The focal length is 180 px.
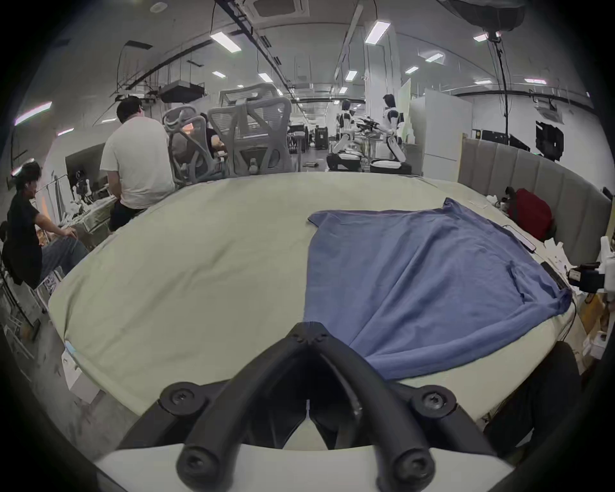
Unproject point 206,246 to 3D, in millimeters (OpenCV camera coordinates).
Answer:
(-224, 0, 362)

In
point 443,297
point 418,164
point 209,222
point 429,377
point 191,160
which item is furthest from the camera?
point 418,164

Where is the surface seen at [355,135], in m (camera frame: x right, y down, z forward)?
(0.964, -2.277, 3.201)

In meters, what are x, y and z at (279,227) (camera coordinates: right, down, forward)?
(-0.068, -0.044, 0.422)

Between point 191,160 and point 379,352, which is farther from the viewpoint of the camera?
point 191,160

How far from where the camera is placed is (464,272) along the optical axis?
9.91 inches

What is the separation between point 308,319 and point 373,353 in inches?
3.41

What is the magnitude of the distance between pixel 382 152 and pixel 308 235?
382.9 centimetres

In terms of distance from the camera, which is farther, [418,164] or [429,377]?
[418,164]

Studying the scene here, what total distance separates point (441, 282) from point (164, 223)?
30.74 inches

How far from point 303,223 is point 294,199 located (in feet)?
0.62

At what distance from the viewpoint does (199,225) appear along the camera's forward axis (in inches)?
18.44

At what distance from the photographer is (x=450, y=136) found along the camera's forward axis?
2.10m

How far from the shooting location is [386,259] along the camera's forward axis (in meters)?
0.29

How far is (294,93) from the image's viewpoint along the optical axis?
516.7cm

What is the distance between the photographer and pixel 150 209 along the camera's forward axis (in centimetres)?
70.5

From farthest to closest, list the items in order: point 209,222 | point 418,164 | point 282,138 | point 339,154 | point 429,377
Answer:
point 339,154 → point 418,164 → point 282,138 → point 209,222 → point 429,377

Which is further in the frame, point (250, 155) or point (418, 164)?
point (418, 164)

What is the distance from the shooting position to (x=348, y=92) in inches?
190.70

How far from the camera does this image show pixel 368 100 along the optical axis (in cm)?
405.3

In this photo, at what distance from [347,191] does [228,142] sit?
0.85 m

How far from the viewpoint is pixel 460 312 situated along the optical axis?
185 mm

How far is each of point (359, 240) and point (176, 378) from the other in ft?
1.21
